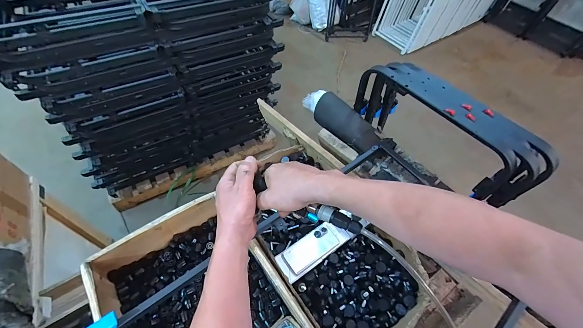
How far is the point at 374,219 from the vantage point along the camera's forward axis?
0.341 metres

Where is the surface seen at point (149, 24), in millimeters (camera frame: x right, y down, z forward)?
(-508, -499, 922)

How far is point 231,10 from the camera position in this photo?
109.4 cm

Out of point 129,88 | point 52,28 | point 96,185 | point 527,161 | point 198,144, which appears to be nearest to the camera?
point 527,161

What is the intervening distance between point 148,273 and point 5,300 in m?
0.263

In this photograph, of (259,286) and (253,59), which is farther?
(253,59)

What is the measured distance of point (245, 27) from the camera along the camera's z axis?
47.72 inches

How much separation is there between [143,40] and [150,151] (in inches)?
31.71

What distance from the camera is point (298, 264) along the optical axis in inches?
27.66

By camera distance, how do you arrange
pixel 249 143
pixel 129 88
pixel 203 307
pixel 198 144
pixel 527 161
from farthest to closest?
pixel 249 143 > pixel 198 144 > pixel 129 88 > pixel 527 161 > pixel 203 307

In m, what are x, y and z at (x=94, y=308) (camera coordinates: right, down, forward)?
(-0.406, 0.299, 0.530)

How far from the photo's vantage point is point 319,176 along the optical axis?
367 millimetres

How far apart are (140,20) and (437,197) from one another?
1.074m

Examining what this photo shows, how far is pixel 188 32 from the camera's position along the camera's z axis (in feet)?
3.451

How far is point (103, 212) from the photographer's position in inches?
79.14

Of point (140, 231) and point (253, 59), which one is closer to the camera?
point (140, 231)

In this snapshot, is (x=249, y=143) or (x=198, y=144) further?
(x=249, y=143)

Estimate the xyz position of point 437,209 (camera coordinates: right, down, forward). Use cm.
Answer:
(17.0, 5.3, 29.8)

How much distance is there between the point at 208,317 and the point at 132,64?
1.063m

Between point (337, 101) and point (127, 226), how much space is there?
1444mm

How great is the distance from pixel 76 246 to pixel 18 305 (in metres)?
0.580

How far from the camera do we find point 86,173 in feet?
4.372

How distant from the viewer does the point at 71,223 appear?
1.030m
